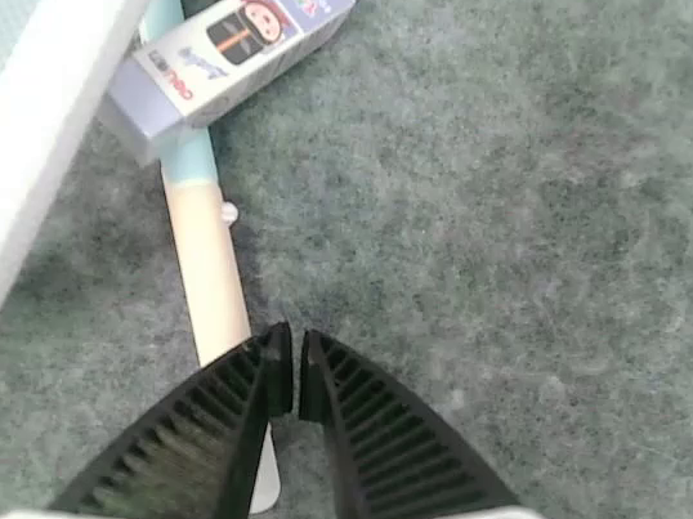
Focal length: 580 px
The distance between the lens and the small box near (233,37) is 12.3 cm.
The estimated depth of pixel (75,305) from the camera is 13.7 cm.
The distance separating pixel (365,361) and the small box near (233,37) is roughly 7.3 cm.
Along the camera's viewing axis, pixel (505,240) is 14.7 cm out.
Of pixel (486,486) and pixel (594,493), nearest the camera position is pixel (486,486).
Pixel (365,361) sits 11.3 cm from the camera.
Measured in 3D, the distance from pixel (505,240) to pixel (215,479) is 9.4 cm.
